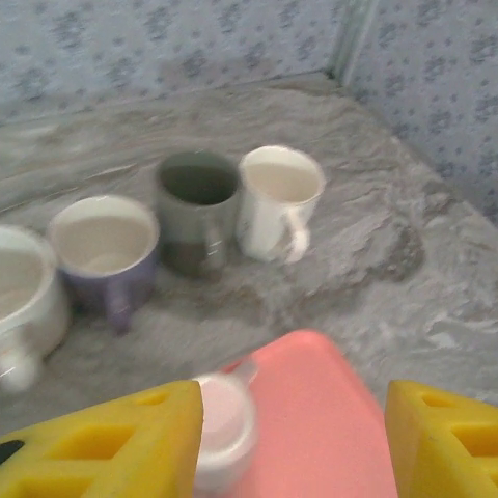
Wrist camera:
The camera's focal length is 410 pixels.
Prompt: In the left-right direction, how far is the handle located at [118, 303] from the fingers? Roughly is fine.
Response: left by 14 centimeters

Prompt: Is the gripper pointing at the grey mug located at [198, 184] tightly enough, meaning within 5 centimeters?
Response: no

Prompt: Estimate how much forward motion is left before the fingertips come level with the grey mug located at [198, 184]. Roughly is fine.
Response: 32 centimeters

Prompt: Fingertips: closer than 47 centimeters to the cream mug located at [281, 178]?
Response: yes

